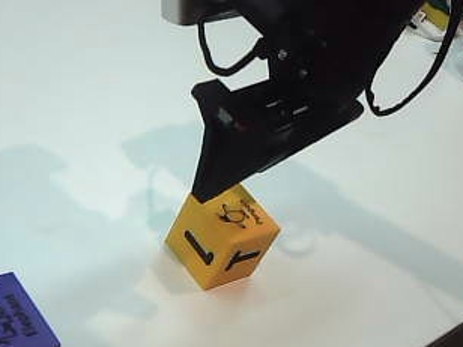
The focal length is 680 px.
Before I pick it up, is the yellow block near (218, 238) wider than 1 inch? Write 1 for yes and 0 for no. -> 1
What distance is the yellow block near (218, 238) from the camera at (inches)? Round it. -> Around 18 inches.
